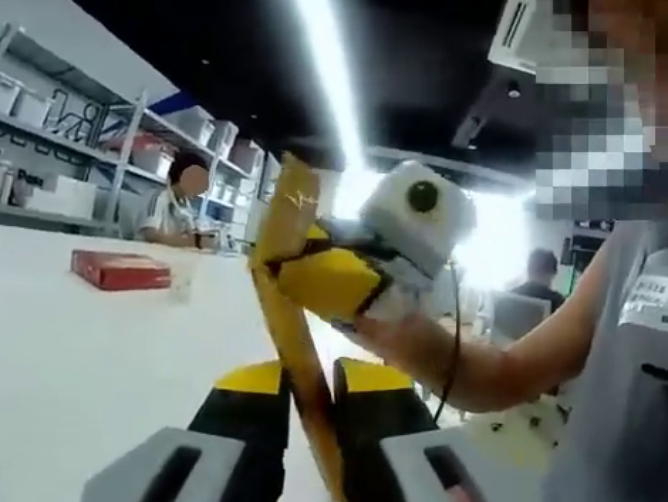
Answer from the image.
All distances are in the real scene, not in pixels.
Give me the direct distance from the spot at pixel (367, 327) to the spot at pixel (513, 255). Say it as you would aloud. sixteen feet
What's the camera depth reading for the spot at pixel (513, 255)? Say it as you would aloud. thirteen feet
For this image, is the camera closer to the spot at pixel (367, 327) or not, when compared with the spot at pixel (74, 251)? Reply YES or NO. YES
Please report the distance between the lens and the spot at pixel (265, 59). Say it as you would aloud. nine feet
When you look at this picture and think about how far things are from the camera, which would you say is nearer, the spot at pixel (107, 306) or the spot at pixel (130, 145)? the spot at pixel (107, 306)
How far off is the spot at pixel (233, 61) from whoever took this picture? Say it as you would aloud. nine feet
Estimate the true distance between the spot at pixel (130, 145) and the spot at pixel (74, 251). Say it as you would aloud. seven feet
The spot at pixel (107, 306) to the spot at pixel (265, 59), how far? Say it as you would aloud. ten feet
